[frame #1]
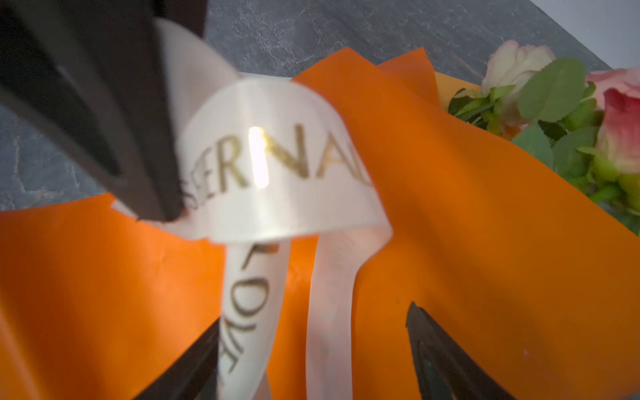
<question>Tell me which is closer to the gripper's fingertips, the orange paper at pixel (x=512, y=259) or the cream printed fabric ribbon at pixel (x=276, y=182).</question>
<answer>cream printed fabric ribbon</answer>
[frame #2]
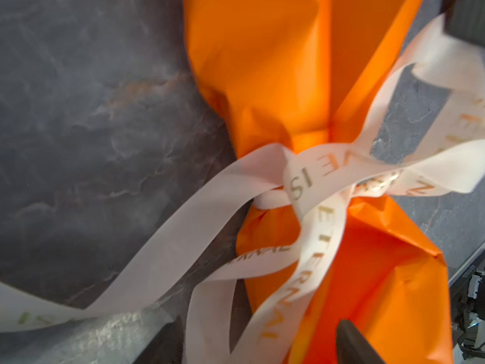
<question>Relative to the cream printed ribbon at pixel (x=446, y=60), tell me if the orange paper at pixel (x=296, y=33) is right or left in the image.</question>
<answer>left</answer>
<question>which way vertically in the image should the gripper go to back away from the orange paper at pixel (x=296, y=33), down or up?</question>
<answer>down</answer>
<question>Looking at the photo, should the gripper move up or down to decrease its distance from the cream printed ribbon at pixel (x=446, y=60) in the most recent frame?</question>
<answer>up</answer>
